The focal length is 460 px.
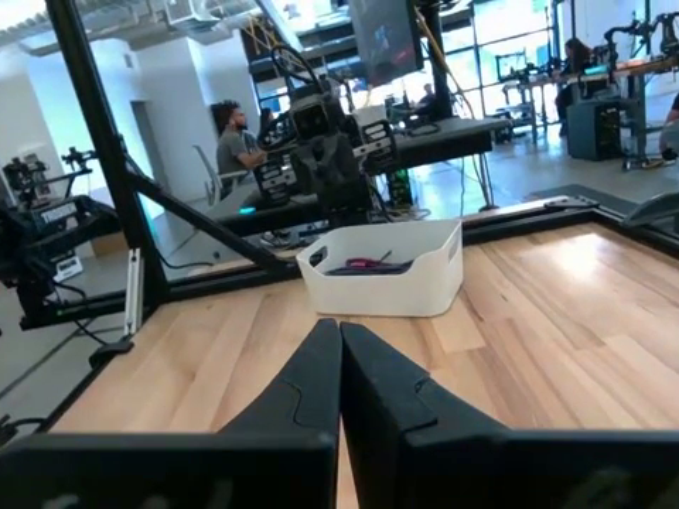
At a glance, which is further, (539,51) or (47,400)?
(539,51)

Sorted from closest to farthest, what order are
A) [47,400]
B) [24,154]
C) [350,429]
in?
[350,429]
[47,400]
[24,154]

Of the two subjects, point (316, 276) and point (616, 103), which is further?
point (616, 103)

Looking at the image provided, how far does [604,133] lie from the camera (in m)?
4.378

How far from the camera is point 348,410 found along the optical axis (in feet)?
0.293

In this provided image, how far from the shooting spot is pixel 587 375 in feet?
1.305

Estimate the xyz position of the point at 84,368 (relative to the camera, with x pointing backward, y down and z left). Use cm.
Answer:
(-60.7, 15.9, 35.7)

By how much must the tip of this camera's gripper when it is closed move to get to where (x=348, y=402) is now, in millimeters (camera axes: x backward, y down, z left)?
(21, 9, -1)

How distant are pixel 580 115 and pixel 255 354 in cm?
479.7

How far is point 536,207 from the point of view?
31.84 inches

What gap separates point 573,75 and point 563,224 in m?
4.453

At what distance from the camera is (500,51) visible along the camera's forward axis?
4771mm

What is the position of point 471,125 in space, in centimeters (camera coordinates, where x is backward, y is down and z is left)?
(-110.1, -30.2, -30.5)

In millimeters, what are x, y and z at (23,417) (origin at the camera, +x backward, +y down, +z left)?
(-470, 180, 348)

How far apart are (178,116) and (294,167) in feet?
16.987

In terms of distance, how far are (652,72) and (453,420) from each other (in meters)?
4.966

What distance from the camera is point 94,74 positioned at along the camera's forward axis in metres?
0.679

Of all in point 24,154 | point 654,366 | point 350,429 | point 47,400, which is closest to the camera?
point 350,429

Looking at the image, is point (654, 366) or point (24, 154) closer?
point (654, 366)

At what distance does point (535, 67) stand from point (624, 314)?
16.142ft

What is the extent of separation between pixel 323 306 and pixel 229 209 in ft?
2.094

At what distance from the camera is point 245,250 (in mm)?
751

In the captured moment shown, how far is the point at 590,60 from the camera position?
451.0 centimetres

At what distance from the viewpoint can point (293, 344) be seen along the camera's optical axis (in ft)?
1.793

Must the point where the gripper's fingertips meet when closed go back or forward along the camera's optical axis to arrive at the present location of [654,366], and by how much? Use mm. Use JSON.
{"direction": "forward", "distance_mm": 284}

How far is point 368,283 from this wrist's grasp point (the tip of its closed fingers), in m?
0.445

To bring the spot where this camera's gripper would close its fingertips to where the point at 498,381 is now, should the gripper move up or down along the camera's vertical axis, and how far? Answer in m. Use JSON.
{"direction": "down", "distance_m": 0.091}
